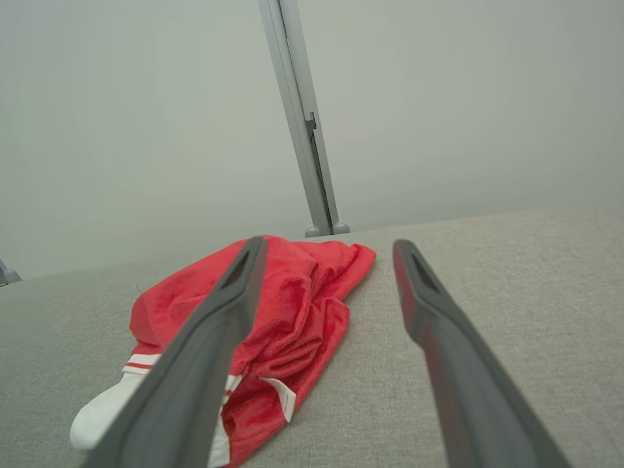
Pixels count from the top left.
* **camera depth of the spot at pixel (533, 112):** 574mm.
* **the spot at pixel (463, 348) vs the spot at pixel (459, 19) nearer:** The spot at pixel (463, 348).
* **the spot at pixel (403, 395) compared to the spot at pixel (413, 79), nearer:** The spot at pixel (403, 395).
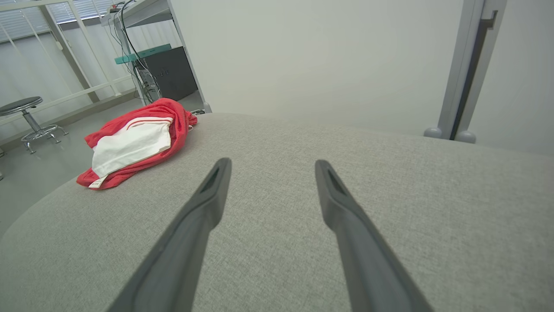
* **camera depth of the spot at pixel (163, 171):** 342mm.
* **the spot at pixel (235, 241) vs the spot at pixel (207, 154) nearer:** The spot at pixel (235, 241).
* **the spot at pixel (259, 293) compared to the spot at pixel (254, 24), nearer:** The spot at pixel (259, 293).
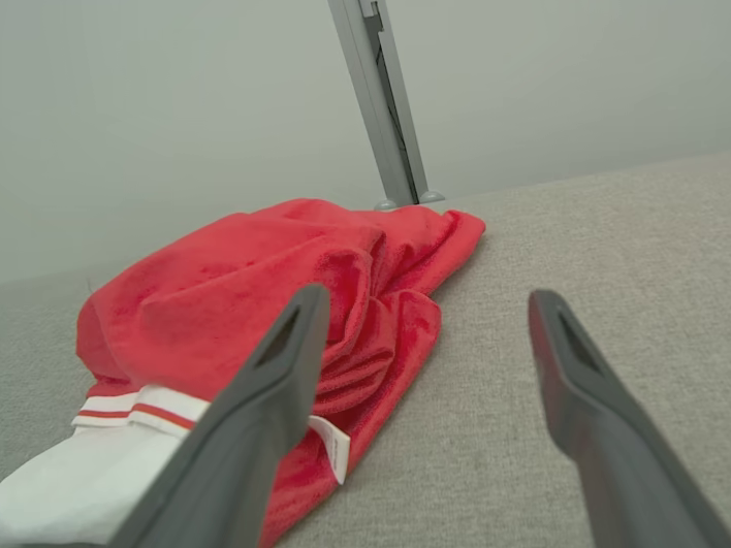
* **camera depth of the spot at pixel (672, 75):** 577mm.
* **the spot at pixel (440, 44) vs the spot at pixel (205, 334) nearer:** The spot at pixel (205, 334).
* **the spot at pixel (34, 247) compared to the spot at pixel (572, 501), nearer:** The spot at pixel (572, 501).
